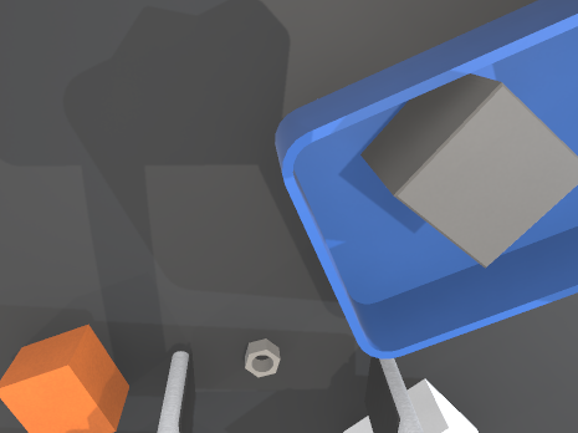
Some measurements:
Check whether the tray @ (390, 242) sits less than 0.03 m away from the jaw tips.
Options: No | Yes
No

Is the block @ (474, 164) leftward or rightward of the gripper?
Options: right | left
right

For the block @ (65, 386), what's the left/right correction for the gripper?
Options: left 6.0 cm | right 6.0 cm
left 6.0 cm

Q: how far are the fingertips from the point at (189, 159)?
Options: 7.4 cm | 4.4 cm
7.4 cm

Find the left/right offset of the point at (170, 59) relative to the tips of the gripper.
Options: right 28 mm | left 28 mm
left 28 mm

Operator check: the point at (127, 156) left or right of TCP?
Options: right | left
left

